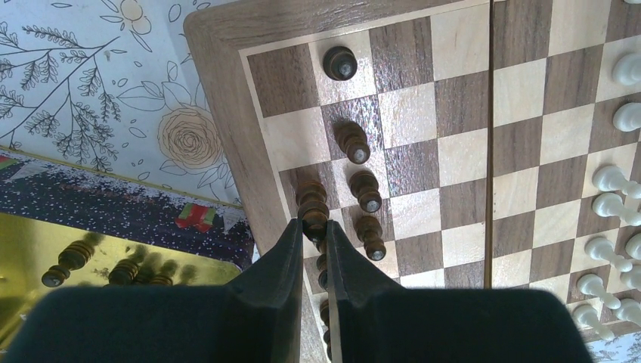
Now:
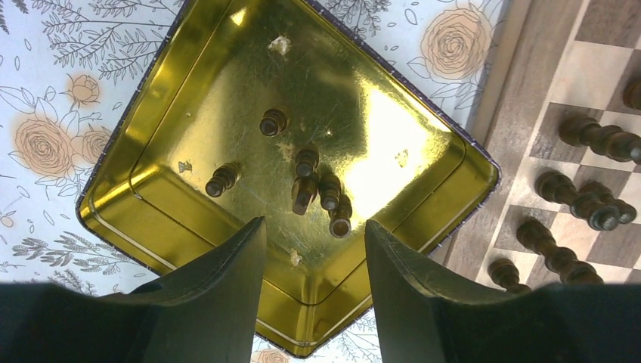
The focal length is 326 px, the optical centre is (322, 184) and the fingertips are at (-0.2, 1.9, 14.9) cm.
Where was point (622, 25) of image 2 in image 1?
[296, 92]
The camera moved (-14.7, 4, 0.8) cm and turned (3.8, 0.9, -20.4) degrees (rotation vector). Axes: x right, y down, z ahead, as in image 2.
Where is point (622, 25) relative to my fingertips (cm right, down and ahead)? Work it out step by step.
Same point in image 1: (296, 92)
Lens distortion: small
Corrected for the turn = (296, 92) rotated by (-3.8, -0.9, 20.4) degrees = (321, 110)
Disparity in x = 321 - 622 = -301 px
Pixels from centre = 321 - 322 = -1 px
Depth = (focal length × move right - pixels from centre × move ahead) / disparity = (326 × (-14.7) - (-1) × 0.8) / (-301) = (-4792.2 - (-0.8)) / (-301) = -4791.4 / (-301) = 15.9 cm
Right of the camera ≈ 14.8 cm
Down from the camera ≈ -7.9 cm
Offset = (right, down, depth) - fingertips = (14.8, -7.9, 15.9) - (-0.2, 1.9, 14.9) = (15.0, -9.8, 1.0) cm
Is that point where the fingertips would close? no
